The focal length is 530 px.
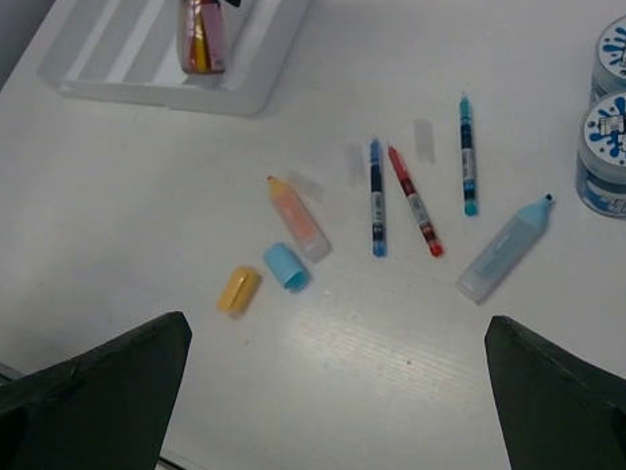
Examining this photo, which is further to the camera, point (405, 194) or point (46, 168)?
point (46, 168)

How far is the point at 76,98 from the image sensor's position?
2.320 ft

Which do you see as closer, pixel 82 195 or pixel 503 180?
pixel 503 180

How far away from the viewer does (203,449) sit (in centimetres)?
43.8

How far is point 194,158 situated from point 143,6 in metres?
0.282

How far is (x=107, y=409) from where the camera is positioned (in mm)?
105

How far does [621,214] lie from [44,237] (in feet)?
1.948

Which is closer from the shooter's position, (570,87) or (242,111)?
(570,87)

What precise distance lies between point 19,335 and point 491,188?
509 mm

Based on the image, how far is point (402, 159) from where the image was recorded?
0.469 metres

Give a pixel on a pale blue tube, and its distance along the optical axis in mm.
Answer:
(503, 250), 388 mm

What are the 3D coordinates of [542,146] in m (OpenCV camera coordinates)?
(0.189, -0.073, 0.420)

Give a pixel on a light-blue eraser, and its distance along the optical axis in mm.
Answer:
(286,265), 457 mm

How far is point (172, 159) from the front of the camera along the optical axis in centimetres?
59.0

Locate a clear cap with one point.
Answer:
[306,184]

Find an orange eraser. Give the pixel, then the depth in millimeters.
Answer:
(239,289), 468 millimeters

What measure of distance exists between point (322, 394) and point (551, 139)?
0.280m

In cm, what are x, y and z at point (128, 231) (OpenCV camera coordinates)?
(-19.5, -0.3, 57.4)

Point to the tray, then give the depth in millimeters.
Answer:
(158, 86), 585 millimeters

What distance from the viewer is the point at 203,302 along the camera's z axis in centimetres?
49.7

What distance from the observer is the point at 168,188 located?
57.4 cm

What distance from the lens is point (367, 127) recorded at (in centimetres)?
49.9
